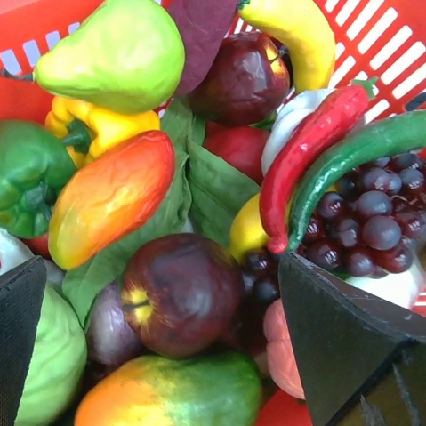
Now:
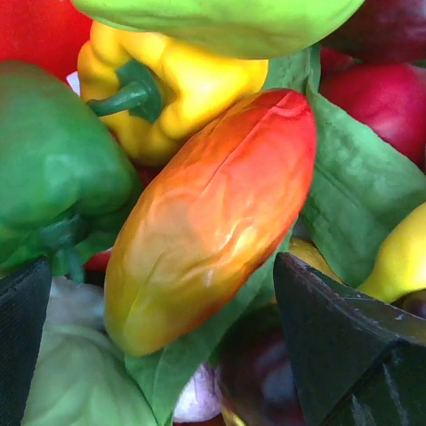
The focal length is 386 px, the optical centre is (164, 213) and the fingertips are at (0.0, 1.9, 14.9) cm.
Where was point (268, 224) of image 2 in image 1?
[135, 187]
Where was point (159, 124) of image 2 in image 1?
[89, 153]
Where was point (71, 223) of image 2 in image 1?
[43, 190]
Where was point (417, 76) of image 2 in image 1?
[257, 132]
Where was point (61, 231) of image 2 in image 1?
[38, 194]
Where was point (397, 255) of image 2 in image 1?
[238, 230]
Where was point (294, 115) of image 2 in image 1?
[156, 140]
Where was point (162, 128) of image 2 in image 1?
[90, 154]
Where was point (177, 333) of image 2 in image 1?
[93, 248]
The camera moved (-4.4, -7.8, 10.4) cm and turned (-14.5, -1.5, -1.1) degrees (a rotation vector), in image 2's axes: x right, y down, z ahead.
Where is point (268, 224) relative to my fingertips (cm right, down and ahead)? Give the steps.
Same point in image 1: (135, 187)
Lens distortion: small
With the camera's turn undone = (135, 187) rotated by (14.5, 1.5, 1.1) degrees = (145, 85)
Shift in y = 85 - 224 = -139 px
Pixels from centre = 85 - 213 = -128 px
Depth = (focal length * move down - pixels from centre * move ahead) / shift = (386 * (-7.8) - (-128) * 10.4) / (-139) = (-3010.8 - (-1331.2)) / (-139) = -1679.6 / (-139) = 12.1 cm
Right of the camera = (x - centre x) * depth / focal length = (268 - 164) * 12.1 / 386 = 3.3 cm
Down from the camera = (y - centre y) * depth / focal length = (224 - 213) * 12.1 / 386 = 0.3 cm
From the fingertips = (right, down, depth) - fingertips = (3.3, 0.3, 12.1) - (0.0, 1.9, 14.9) = (3.3, -1.6, -2.8) cm
Between the fingers? no
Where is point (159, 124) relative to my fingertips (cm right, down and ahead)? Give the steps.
Same point in image 1: (89, 153)
Lens distortion: small
With the camera's turn undone = (89, 153) rotated by (14.5, 1.5, 1.1) degrees = (96, 46)
Shift in y = 46 - 124 = -78 px
Pixels from centre = 46 - 213 = -167 px
Depth = (focal length * move down - pixels from centre * move ahead) / shift = (386 * (-7.8) - (-167) * 10.4) / (-78) = (-3010.8 - (-1736.8)) / (-78) = -1274 / (-78) = 16.3 cm
Right of the camera = (x - centre x) * depth / focal length = (159 - 164) * 16.3 / 386 = -0.2 cm
Down from the camera = (y - centre y) * depth / focal length = (124 - 213) * 16.3 / 386 = -3.8 cm
From the fingertips = (right, down, depth) - fingertips = (-0.2, -3.8, 16.3) - (0.0, 1.9, 14.9) = (-0.2, -5.7, 1.4) cm
Between the fingers? no
